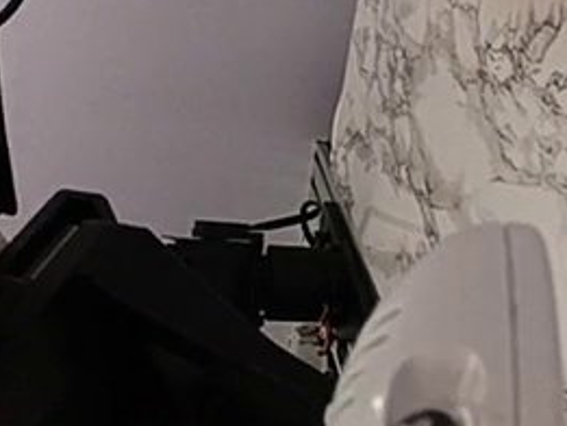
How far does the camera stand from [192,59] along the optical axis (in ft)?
2.403

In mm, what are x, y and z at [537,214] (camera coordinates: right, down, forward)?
(104, 2, 295)

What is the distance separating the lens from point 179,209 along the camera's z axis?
0.799 meters

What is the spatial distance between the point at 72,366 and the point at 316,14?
60.6 centimetres

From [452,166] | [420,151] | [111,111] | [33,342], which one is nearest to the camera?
[33,342]

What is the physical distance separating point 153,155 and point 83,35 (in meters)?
0.143

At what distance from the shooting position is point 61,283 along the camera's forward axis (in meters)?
0.159

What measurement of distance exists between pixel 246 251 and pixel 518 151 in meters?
0.301

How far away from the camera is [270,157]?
78.4 centimetres

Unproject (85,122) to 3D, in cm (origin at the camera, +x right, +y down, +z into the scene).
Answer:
(-20.5, -8.9, 75.3)

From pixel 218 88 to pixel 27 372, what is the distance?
24.30 inches

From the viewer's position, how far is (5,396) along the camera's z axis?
0.477 feet

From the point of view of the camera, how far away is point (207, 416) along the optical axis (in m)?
0.182

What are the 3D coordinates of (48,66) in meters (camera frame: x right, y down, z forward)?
(-0.240, -0.142, 0.724)

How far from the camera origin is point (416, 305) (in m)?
0.059

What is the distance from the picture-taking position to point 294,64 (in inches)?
29.14

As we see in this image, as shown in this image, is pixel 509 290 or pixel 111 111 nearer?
pixel 509 290

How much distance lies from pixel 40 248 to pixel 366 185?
0.425 m

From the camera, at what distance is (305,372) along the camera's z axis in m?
0.150

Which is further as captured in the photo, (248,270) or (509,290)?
(248,270)

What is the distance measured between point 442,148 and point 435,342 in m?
0.371

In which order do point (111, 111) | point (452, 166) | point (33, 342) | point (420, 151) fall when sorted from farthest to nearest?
1. point (111, 111)
2. point (420, 151)
3. point (452, 166)
4. point (33, 342)
